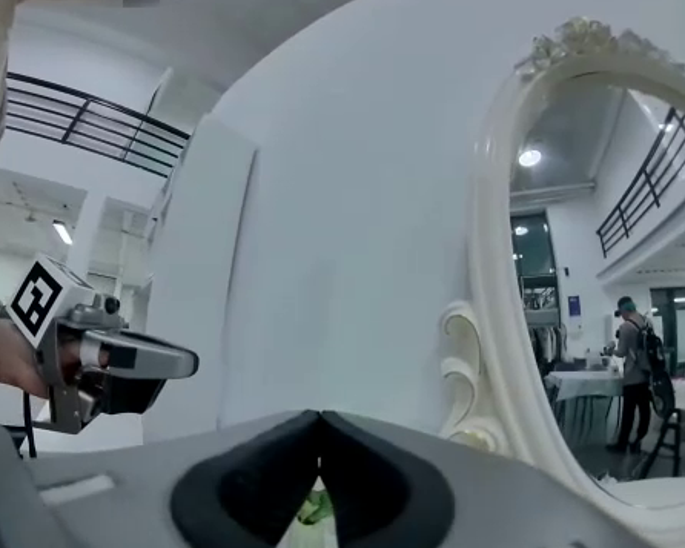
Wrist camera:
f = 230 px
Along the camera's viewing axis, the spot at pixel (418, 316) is 13.9 in out.
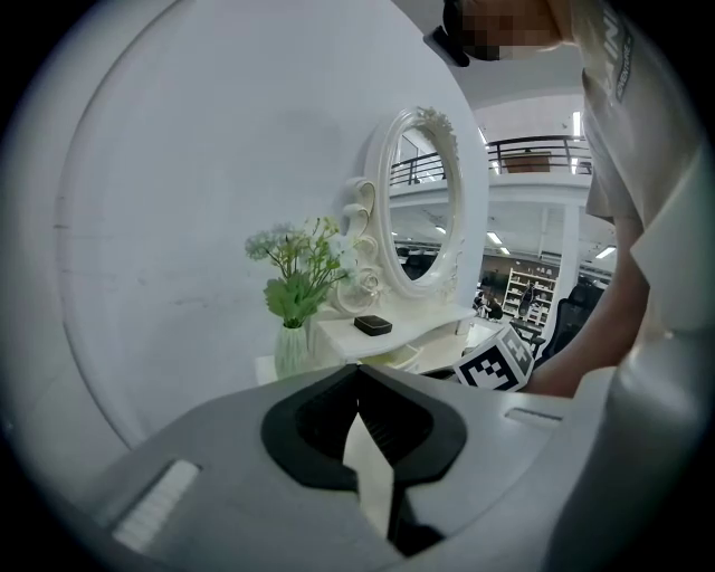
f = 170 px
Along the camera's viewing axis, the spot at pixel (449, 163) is 23.4 in out.
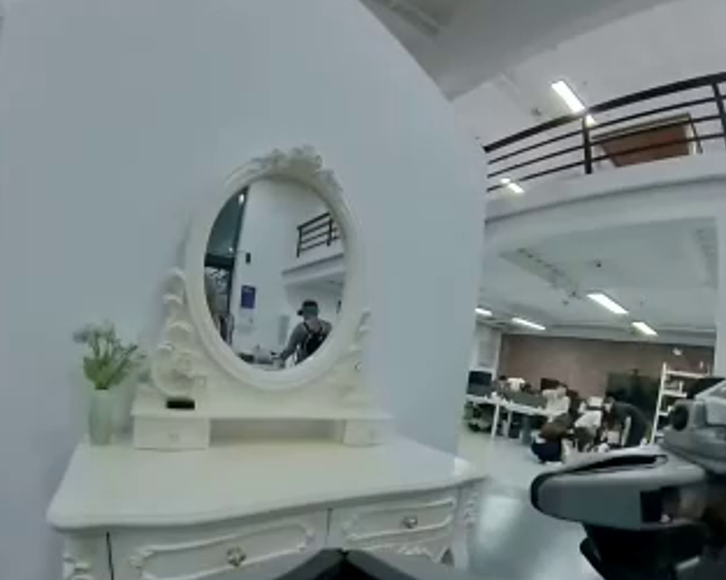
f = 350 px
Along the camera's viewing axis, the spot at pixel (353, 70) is 51.9 in out.
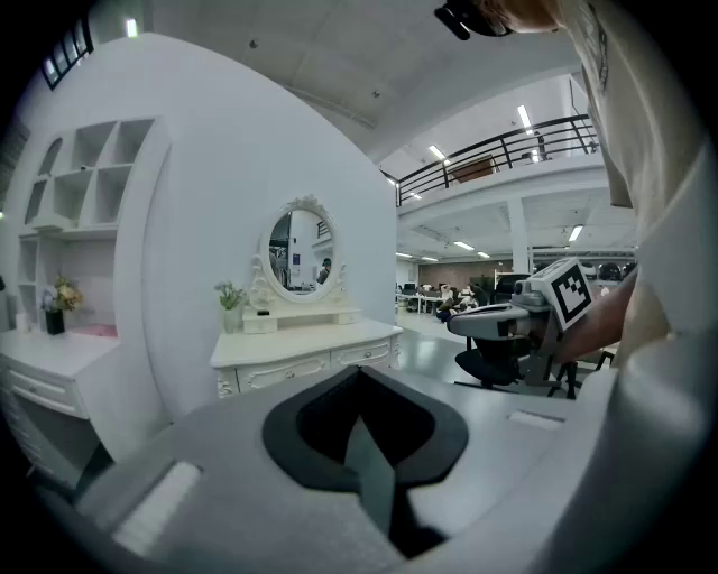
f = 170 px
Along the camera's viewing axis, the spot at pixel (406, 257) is 222.5 in out.
